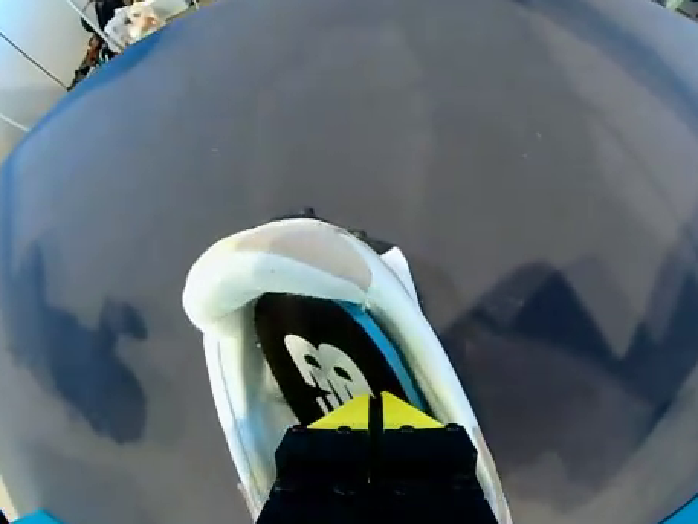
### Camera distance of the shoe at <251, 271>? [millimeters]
About 76 millimeters

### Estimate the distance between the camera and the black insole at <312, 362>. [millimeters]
About 117 millimeters

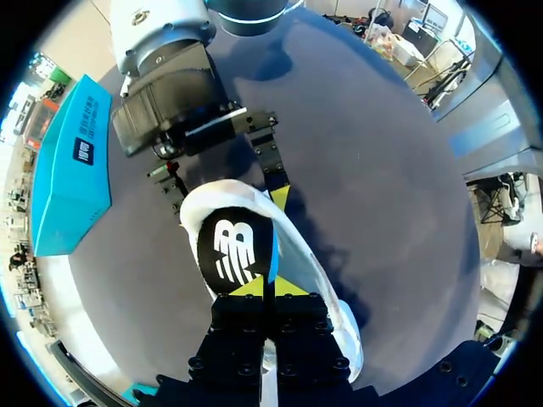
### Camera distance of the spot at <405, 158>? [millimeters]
About 212 millimeters

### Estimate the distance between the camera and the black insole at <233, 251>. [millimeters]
About 113 millimeters

